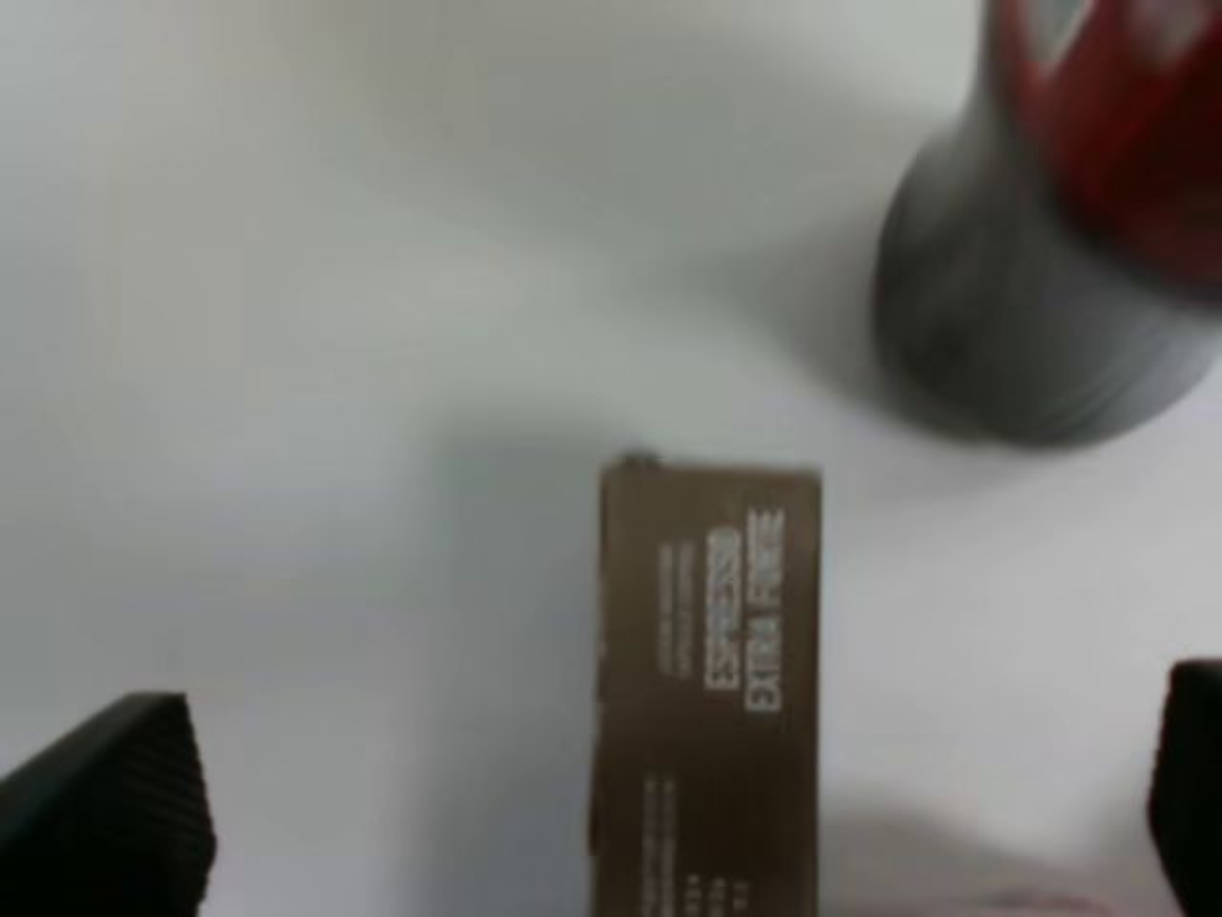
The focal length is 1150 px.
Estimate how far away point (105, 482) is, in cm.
22.3
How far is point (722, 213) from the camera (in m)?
0.220
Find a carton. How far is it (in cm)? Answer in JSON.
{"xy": [707, 677], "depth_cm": 14.9}
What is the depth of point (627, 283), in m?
0.220
